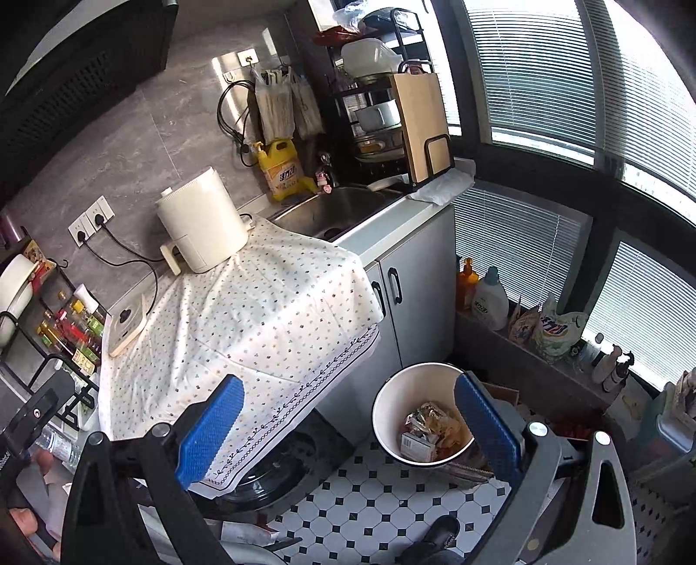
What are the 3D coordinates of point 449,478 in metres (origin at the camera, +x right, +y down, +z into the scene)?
(0.390, 0.697, 0.806)

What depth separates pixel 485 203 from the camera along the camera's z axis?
0.773m

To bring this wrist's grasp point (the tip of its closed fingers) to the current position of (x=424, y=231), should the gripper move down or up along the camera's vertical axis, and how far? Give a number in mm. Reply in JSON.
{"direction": "up", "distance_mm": 214}

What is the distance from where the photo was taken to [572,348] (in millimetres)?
681

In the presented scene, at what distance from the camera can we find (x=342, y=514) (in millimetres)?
883

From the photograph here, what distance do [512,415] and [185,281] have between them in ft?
2.684

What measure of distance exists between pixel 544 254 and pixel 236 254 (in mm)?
965

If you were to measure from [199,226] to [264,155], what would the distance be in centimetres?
37.3

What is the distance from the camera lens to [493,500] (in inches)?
29.40

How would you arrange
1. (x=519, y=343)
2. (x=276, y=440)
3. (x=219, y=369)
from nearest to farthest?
(x=219, y=369) → (x=276, y=440) → (x=519, y=343)

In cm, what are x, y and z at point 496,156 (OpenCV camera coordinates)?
(43.6, -41.7, 61.8)

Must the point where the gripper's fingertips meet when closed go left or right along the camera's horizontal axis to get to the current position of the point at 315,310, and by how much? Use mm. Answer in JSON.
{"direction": "left", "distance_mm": 64}

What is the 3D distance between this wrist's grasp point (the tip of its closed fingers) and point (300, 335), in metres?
0.407

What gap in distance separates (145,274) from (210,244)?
0.362 m

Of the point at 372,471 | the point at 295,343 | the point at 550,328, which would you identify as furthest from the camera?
the point at 372,471

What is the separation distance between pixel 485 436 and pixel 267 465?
33.67 inches

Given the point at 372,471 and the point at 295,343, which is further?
the point at 372,471

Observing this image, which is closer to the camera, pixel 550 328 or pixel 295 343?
pixel 295 343

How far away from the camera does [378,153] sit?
71.8cm

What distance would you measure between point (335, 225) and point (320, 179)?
0.715 feet

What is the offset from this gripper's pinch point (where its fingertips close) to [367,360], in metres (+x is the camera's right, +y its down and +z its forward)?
(0.057, 0.145, 0.641)

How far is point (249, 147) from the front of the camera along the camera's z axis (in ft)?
2.556

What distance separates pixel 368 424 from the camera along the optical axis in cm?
100.3

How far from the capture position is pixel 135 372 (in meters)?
0.476

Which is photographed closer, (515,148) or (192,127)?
(515,148)

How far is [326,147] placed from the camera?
90.0cm

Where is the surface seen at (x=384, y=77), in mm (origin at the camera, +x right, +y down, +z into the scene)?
(103, -616, 553)
